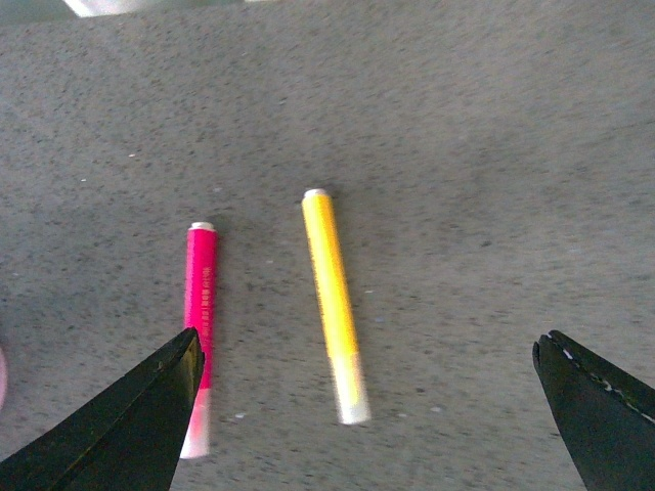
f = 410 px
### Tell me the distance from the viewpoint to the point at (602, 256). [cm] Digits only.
22.0

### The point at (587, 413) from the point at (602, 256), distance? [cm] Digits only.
17.2

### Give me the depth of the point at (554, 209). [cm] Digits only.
22.9

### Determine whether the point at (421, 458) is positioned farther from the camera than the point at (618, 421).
Yes.

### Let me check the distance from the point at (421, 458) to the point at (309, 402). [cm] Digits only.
6.5

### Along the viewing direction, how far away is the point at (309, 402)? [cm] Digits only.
22.3

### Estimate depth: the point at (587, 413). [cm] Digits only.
8.1

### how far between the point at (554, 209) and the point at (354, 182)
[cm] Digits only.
11.5

